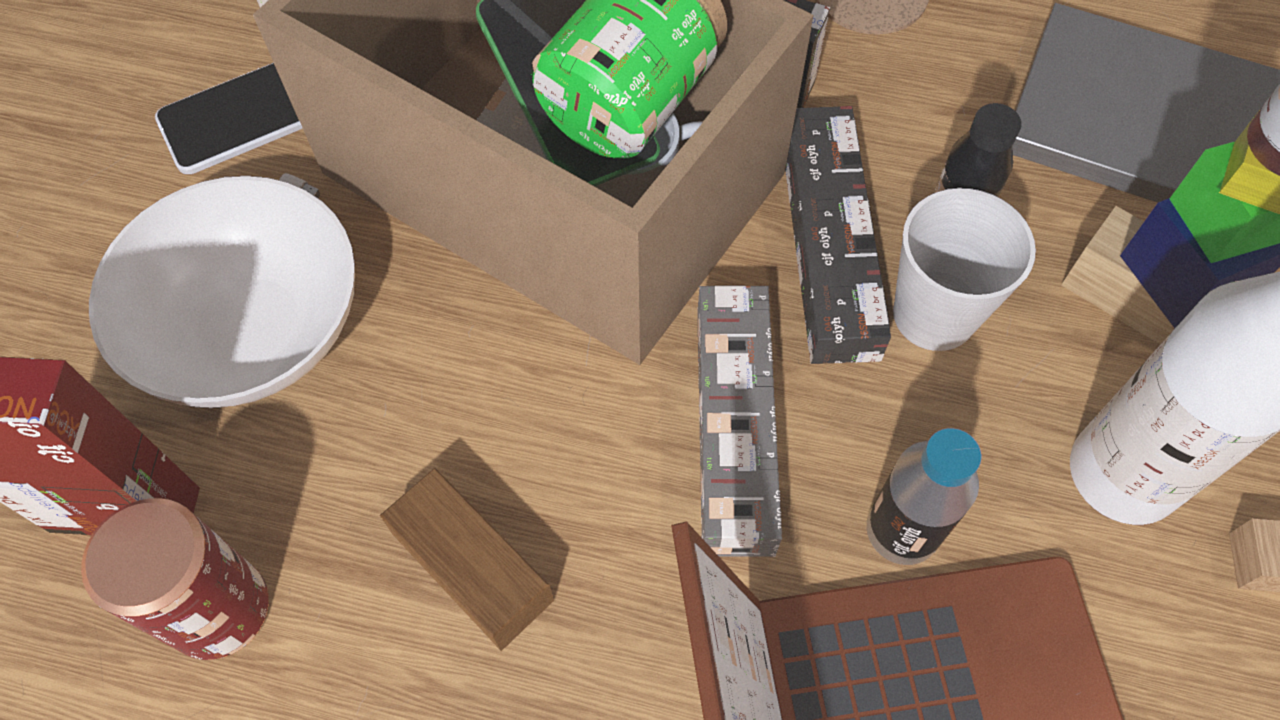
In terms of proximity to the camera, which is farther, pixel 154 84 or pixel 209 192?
pixel 154 84

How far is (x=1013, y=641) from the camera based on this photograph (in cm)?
67.7

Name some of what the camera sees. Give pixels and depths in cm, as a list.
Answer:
- cup [960, 260]: 77.9 cm
- box [1132, 103]: 85.5 cm

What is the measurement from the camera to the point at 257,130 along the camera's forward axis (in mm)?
865

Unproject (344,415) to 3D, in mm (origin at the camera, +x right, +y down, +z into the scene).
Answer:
(-206, 39, 762)

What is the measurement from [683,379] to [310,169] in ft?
1.124

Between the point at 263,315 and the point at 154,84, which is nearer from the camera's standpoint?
the point at 263,315

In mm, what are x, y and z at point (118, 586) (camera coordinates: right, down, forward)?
(-279, 121, 584)

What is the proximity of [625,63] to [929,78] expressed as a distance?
354mm

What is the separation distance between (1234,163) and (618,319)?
384 millimetres

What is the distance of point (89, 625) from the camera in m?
0.697

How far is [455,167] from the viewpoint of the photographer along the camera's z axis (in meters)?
0.703

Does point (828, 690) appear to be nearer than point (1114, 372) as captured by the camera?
Yes

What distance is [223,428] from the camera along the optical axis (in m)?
0.758

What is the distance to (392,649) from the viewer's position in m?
0.689

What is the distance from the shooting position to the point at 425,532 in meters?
0.681

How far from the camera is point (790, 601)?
0.689 metres

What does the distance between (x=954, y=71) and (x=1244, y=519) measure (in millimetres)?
409
